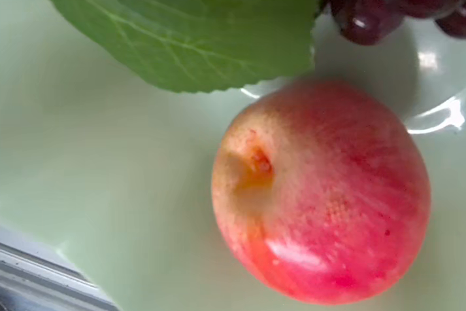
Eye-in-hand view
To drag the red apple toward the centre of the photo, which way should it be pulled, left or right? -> left
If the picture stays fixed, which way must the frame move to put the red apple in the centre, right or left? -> right
